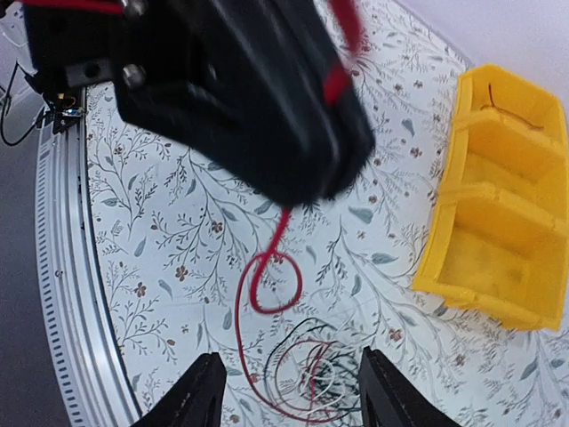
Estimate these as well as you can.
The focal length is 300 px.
| the surface at (385, 264) distance from lens (centimetres) | 33.8 |
| the surface at (152, 302) depth (centimetres) | 34.4 |
| est. distance the surface at (326, 352) to the surface at (48, 243) (centimetres) | 45.2 |
